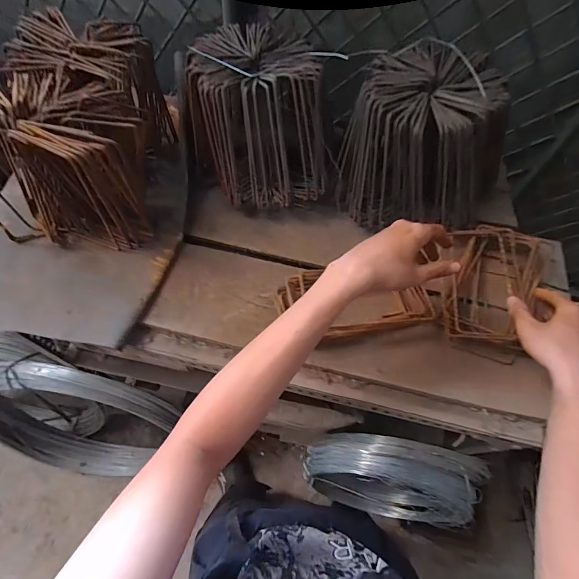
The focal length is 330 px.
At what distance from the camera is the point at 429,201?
0.56 metres

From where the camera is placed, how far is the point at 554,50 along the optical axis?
2.264 ft

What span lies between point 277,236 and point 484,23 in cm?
61.5

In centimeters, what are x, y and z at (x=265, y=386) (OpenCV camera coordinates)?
(-2.3, 9.2, 31.9)

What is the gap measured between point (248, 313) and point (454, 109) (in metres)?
0.43

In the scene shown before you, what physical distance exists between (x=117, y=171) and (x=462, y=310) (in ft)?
1.82

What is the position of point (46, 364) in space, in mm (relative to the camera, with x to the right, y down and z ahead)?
(-631, 196, 867)

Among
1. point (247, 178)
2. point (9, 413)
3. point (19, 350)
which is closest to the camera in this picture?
point (247, 178)

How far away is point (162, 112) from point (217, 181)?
195 millimetres

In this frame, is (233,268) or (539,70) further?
(539,70)

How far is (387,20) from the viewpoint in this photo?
71.2 centimetres

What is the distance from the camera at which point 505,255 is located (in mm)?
538

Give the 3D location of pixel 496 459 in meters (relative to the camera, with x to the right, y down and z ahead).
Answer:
(0.664, 0.546, 1.071)

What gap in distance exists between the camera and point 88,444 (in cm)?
128.2

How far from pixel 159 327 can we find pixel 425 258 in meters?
0.40

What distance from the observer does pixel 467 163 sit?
1.641 feet

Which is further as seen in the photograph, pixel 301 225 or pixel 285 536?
pixel 301 225

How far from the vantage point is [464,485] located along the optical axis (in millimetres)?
630

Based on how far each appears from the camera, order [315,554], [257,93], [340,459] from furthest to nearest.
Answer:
[340,459]
[257,93]
[315,554]

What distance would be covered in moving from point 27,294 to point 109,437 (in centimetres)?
100.8

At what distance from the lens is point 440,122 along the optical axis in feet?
1.56

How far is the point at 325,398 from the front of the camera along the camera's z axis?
51.4 cm

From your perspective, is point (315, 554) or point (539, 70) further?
point (539, 70)
